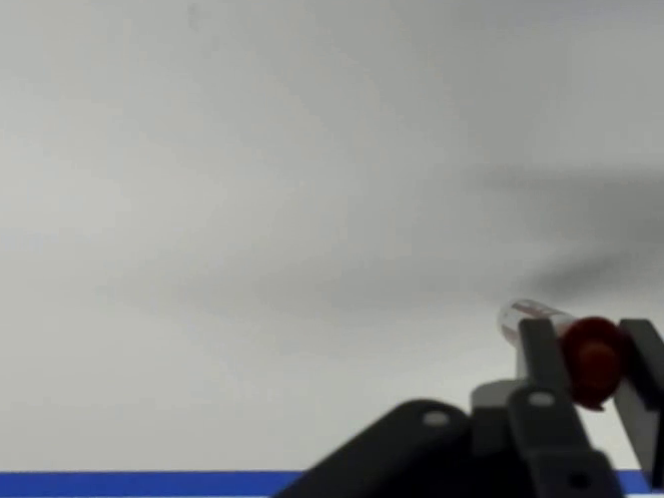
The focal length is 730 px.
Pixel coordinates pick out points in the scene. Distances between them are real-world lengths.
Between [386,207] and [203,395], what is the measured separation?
0.447ft

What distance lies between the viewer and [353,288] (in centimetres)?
29.9

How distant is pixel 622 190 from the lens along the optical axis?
0.260 meters

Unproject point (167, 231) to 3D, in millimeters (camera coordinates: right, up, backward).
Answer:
(-60, 6, -289)

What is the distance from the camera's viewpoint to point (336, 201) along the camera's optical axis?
273mm

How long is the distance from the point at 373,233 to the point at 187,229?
0.226ft

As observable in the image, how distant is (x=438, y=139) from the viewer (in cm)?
25.3

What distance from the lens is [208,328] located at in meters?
0.320

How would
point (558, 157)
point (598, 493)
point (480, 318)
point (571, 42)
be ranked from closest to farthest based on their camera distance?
point (598, 493) → point (571, 42) → point (558, 157) → point (480, 318)

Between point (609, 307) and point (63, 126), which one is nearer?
point (63, 126)

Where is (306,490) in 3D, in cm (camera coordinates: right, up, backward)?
(-0.3, -3.4, -10.2)

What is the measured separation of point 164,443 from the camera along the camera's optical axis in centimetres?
37.3

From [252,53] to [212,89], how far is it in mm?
19

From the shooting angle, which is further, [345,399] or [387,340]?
[345,399]

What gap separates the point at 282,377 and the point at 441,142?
0.139 m

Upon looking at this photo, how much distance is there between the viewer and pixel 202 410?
0.354 metres

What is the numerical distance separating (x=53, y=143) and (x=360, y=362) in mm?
147

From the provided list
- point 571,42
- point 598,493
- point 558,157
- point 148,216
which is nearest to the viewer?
point 598,493

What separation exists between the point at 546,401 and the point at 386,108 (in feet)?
0.481

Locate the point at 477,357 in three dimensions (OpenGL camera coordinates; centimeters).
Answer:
(6.4, -4.8, -31.9)

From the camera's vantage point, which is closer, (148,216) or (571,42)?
(571,42)

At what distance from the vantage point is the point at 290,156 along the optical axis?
26.3 cm

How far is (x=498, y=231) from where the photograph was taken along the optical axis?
0.276m
